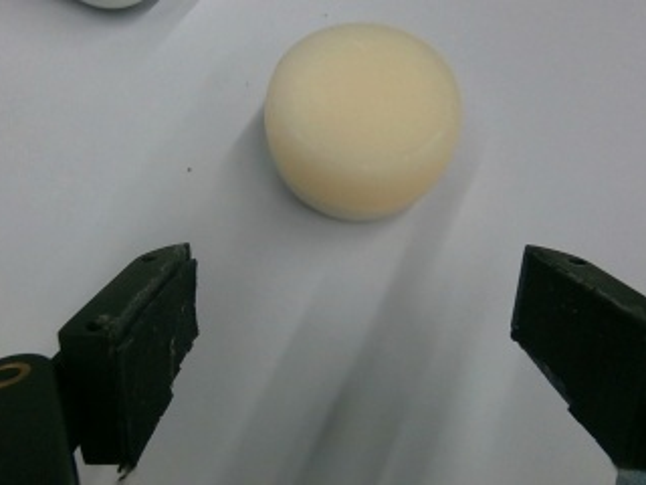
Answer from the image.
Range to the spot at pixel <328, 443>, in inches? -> Around 5.4 in.
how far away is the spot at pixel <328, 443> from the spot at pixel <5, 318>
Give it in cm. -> ~11.8 cm
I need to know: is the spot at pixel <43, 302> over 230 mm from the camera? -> no
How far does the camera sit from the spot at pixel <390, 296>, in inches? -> I'd estimate 6.1 in.
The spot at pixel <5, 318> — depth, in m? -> The spot at pixel <5, 318> sits about 0.148 m away.
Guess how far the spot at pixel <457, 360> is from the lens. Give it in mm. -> That's 147 mm.
